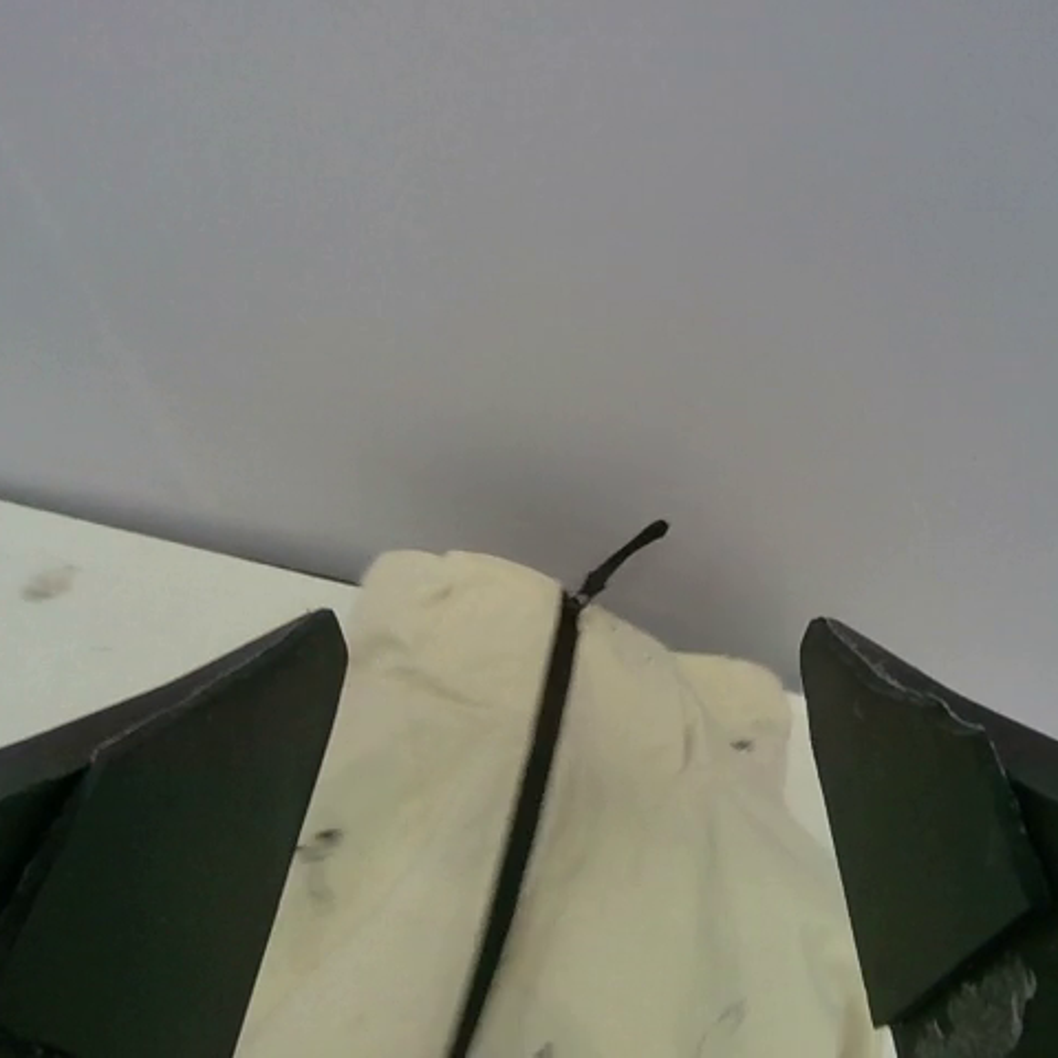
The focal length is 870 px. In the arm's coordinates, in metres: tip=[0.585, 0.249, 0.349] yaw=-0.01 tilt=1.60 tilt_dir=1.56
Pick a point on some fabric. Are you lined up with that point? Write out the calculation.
Fabric: at (682, 931)
Going straight down, the gripper lands at: (614, 987)
Offset right in the image ≈ 0.027 m
Offset up in the image ≈ 0.018 m
Image right, in the arm's axes = (cos(yaw), sin(yaw)) = (cos(-0.01), sin(-0.01)) = (1.000, -0.010)
Image up, in the arm's axes = (-sin(yaw), cos(yaw)) = (0.010, 1.000)
Move = offset right × image right + offset up × image up = 0.027 × (1.000, -0.010) + 0.018 × (0.010, 1.000) = (0.027, 0.018) m
Goal = tip + move = (0.585, 0.249) + (0.027, 0.018) = (0.612, 0.267) m
Distance to move = √(0.027² + 0.018²) = 0.032 m
Lined up (within 0.02 m)? 0.032 ≥ 0.02, so no
